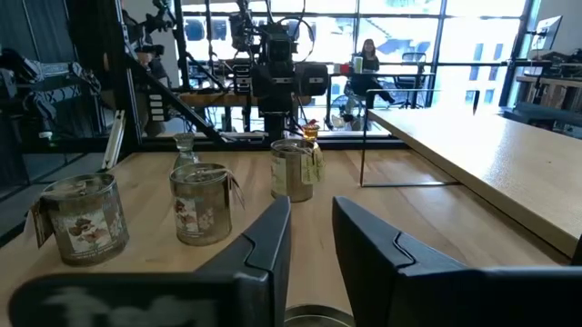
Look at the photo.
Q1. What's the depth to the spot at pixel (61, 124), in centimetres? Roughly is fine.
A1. 78

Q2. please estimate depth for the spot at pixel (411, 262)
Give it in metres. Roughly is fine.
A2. 0.06

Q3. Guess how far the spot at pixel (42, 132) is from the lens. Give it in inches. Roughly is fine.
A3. 29

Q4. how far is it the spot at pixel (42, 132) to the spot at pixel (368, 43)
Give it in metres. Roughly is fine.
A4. 3.51

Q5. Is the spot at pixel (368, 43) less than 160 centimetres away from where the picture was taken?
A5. No

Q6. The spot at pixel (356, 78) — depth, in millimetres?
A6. 3511

